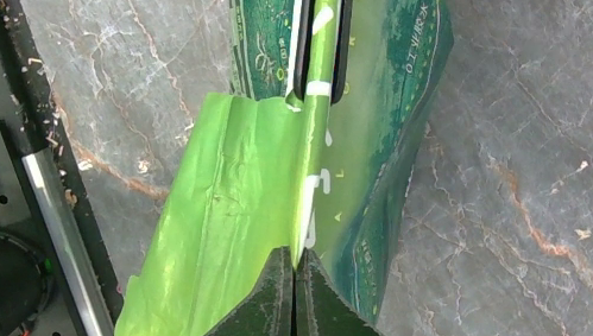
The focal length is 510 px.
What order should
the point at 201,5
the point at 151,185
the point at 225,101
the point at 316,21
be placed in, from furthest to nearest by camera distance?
1. the point at 151,185
2. the point at 201,5
3. the point at 225,101
4. the point at 316,21

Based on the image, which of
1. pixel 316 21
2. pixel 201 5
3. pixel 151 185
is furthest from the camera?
pixel 151 185

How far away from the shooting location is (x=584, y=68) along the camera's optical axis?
0.324 meters

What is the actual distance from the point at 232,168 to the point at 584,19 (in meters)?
0.259

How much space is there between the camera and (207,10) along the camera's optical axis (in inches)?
12.52

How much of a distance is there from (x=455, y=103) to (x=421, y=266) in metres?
0.112

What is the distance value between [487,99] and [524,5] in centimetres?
6.0

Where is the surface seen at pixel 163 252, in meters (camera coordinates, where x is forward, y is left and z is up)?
(0.190, 0.050, -0.032)

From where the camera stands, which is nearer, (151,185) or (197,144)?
(197,144)

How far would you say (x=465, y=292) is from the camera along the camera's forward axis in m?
0.352

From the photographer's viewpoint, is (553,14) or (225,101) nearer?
(225,101)

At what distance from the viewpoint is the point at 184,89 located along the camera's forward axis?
0.327m

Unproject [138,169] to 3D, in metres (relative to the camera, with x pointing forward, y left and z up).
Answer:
(0.337, 0.103, -0.001)

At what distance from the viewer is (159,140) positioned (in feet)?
1.093

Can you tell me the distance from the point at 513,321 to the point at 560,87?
164 mm

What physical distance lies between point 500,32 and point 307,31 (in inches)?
9.19

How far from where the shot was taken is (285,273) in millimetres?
120

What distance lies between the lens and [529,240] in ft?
1.132

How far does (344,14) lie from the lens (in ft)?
0.420

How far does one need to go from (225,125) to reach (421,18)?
3.52 inches

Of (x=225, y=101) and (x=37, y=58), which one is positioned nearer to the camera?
(x=225, y=101)

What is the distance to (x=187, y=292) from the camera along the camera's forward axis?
0.183 metres

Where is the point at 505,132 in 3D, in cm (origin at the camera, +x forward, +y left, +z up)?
(33.1, -13.5, 2.3)
